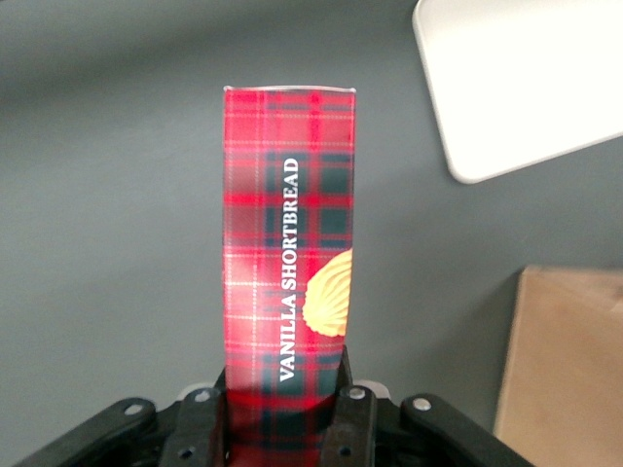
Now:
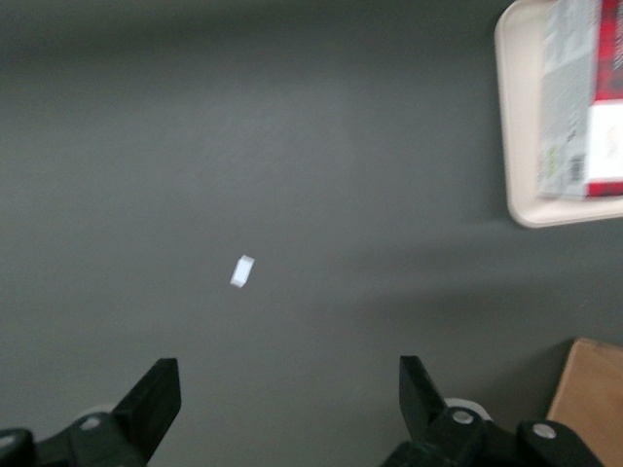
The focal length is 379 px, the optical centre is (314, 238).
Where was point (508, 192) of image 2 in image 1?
[448, 155]
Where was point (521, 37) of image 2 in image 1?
[434, 21]
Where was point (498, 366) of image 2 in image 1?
[466, 304]
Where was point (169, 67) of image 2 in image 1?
[127, 94]
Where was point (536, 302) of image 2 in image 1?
[487, 243]
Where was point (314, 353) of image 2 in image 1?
hidden
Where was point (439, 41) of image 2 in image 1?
[367, 34]
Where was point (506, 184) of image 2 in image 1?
[445, 148]
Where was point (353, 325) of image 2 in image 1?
hidden
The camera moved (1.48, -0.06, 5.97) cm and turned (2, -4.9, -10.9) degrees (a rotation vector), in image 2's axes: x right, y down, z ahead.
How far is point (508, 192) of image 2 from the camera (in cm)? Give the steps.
In image 1: (448, 155)
Lens distortion: small
Corrected for the turn = (448, 155) rotated by (-2, 4.9, 10.9) degrees = (497, 197)
Parallax in x = 497 − 508 = -11 px
Pixels from centre = 497 − 314 = 183 px
Depth = (focal length × move right − pixels from centre × move ahead) / parallax = (379 × 1.48 − 183 × 5.97) / (-11) = (560.92 − 1092.51) / (-11) = -531.59 / (-11) = 48.3 cm
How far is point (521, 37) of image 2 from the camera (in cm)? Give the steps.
In image 1: (434, 21)
Lens distortion: small
Corrected for the turn = (434, 21) rotated by (-2, 4.9, 10.9) degrees = (507, 61)
Parallax in y = 61 − 37 = 24 px
Pixels from centre = 61 − 238 = -177 px
Depth = (focal length × move down − pixels from centre × move ahead) / parallax = (379 × (-0.06) − (-177) × 5.97) / 24 = (-22.74 − (-1056.69)) / 24 = 1033.95 / 24 = 43.1 cm
